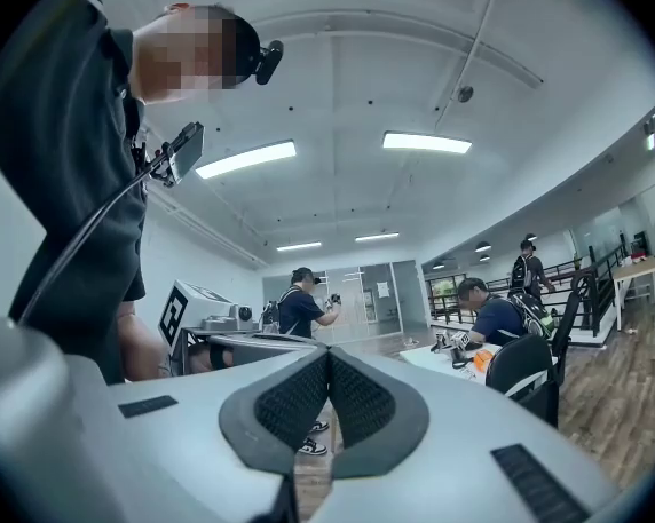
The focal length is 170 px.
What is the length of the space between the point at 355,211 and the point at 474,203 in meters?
2.861

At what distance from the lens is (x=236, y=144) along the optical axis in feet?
7.100

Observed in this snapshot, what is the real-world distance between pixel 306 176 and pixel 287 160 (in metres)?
0.534

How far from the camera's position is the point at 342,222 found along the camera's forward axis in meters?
4.991

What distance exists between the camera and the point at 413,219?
521.8 cm

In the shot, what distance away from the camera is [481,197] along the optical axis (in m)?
2.576

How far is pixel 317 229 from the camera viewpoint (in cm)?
523.0

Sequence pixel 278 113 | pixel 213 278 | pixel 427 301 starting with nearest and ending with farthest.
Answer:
pixel 278 113 < pixel 213 278 < pixel 427 301

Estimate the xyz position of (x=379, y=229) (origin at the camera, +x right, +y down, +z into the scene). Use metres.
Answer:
(1.695, -1.045, 5.423)

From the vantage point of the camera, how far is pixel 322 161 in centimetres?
281.7

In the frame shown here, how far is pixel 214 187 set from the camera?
2.955m

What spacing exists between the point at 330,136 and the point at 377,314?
15.360 ft

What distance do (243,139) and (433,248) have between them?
530.4cm

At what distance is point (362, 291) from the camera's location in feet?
17.033

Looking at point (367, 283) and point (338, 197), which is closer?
point (338, 197)

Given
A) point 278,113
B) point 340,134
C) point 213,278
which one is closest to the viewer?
point 278,113

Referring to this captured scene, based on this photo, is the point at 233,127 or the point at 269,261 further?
the point at 269,261

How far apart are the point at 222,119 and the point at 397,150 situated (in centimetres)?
279.9

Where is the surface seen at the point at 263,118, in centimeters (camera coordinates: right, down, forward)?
(-86.2, -192.5, 185.1)

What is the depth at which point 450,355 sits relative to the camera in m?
0.865

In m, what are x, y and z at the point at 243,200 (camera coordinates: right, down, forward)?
(-1.888, -1.358, 3.534)

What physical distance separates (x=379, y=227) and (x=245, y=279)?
439.5 centimetres

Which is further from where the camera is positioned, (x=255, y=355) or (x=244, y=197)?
(x=244, y=197)
